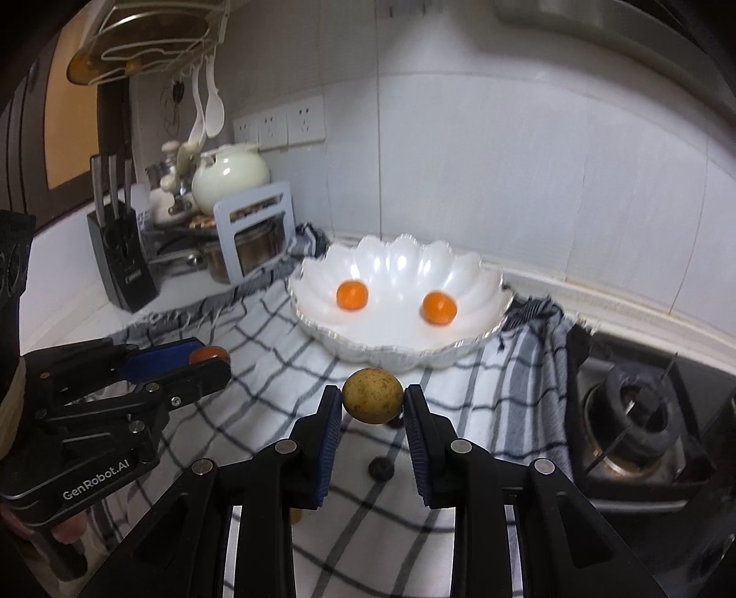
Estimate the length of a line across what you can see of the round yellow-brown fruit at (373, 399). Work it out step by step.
Actual size ≈ 2.5 cm
Opposite edges: (373, 368), (373, 424)
Size in the image = 424 − 368 = 56 px
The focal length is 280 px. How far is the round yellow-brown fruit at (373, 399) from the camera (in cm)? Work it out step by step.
Distance from the camera = focal length × actual size / size in the image = 280 × 2.5 / 56 = 12.5 cm
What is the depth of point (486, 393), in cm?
27.9
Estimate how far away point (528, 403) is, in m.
0.253
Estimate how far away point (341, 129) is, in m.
0.422
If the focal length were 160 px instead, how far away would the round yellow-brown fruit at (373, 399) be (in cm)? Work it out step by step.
Distance from the camera = focal length × actual size / size in the image = 160 × 2.5 / 56 = 7.1 cm
